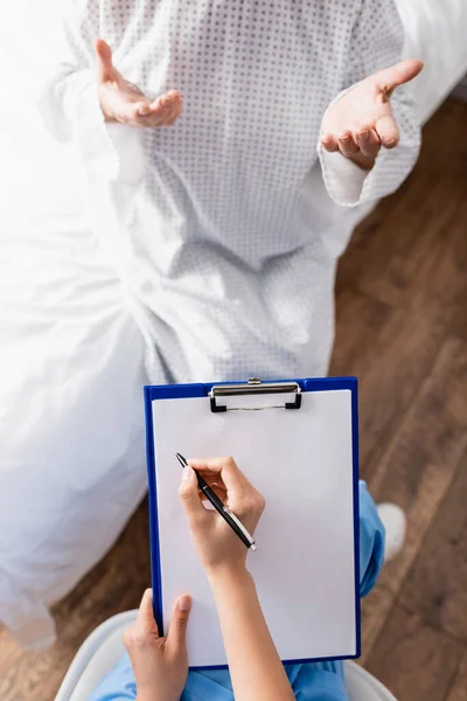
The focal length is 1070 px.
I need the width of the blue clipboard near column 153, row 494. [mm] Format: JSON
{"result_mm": 230}
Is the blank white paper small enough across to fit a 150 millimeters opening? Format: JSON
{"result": false}
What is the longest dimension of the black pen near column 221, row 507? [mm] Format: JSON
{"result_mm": 120}
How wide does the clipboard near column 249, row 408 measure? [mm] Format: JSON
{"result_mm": 223}
